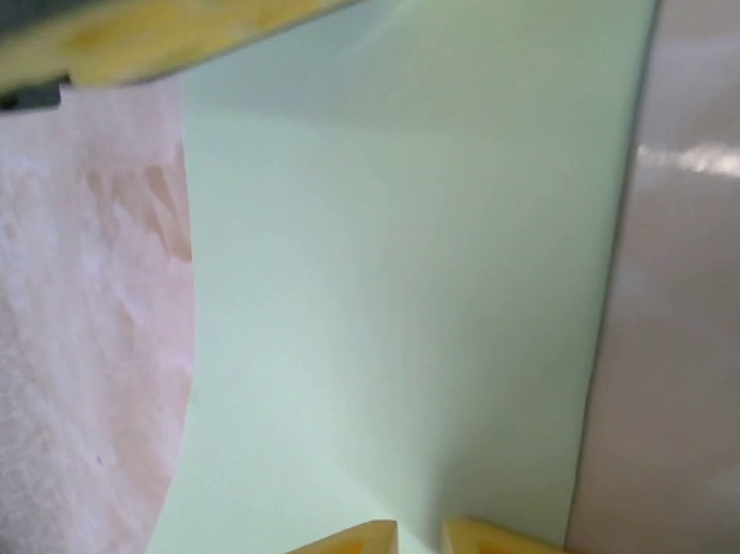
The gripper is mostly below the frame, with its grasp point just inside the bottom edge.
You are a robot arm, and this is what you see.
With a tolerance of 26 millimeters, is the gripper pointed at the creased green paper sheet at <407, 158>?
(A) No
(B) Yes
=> A
